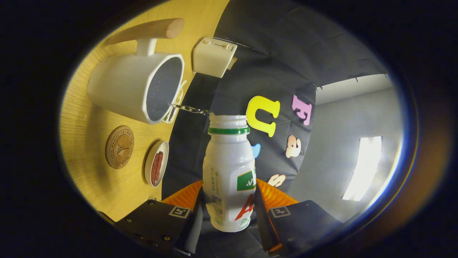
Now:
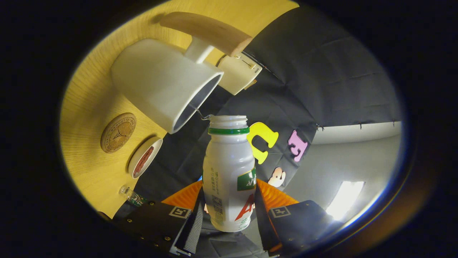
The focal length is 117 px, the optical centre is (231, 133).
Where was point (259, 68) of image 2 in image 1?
[234, 46]
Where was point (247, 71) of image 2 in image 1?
[223, 52]
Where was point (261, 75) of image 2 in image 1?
[240, 52]
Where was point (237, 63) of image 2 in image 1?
[210, 48]
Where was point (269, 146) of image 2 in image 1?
[275, 116]
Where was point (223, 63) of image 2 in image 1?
[196, 53]
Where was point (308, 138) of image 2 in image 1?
[310, 100]
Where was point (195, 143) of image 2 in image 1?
[202, 135]
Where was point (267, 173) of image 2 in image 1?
[282, 144]
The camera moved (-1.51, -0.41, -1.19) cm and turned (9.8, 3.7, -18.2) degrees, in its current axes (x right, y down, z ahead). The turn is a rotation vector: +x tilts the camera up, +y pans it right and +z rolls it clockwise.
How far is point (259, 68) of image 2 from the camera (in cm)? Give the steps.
Match in image 1: (234, 46)
Lens distortion: too large to triangulate
Depth by eye: about 37.1 cm
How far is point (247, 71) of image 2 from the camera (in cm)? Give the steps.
Match in image 1: (223, 52)
Lens distortion: too large to triangulate
Depth by eye: about 35.1 cm
